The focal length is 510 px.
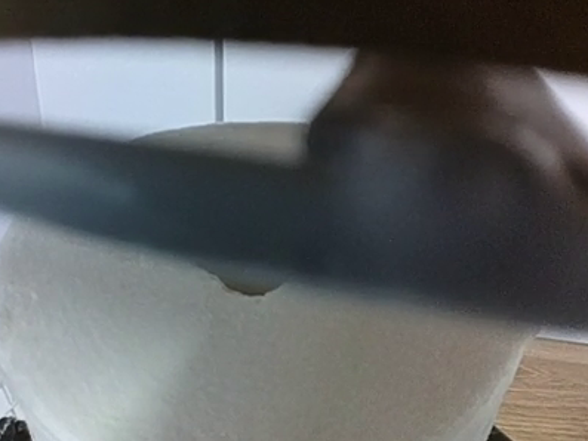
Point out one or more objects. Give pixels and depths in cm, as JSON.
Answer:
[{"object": "wood board", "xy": [581, 404], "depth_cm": 19.0}, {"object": "white printed roll", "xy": [248, 382], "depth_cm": 5.8}]

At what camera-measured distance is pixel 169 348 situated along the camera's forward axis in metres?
0.06

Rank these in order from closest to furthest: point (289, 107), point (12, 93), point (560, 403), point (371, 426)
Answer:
point (371, 426), point (560, 403), point (289, 107), point (12, 93)

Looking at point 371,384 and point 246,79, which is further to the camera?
point 246,79

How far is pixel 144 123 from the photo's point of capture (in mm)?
548

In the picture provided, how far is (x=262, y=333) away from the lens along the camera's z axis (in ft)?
0.20

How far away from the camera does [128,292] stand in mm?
66

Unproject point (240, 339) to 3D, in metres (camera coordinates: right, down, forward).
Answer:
(-0.006, 0.015, 0.062)

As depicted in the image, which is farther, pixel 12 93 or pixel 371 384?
pixel 12 93

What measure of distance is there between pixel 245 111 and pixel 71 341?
45.7cm

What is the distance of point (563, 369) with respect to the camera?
211 mm

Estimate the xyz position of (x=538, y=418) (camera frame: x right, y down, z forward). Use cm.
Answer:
(10.3, 8.2, 18.6)

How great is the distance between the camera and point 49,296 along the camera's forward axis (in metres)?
0.07

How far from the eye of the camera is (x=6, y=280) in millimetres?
69

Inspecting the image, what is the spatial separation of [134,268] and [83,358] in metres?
0.01

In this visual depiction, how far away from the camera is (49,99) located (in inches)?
22.98

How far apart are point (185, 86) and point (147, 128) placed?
7.5cm

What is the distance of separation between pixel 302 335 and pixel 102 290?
28mm
